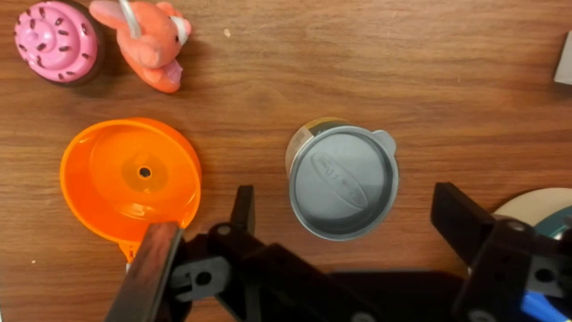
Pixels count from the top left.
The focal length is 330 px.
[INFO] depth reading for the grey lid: 20 centimetres
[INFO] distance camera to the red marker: not in view
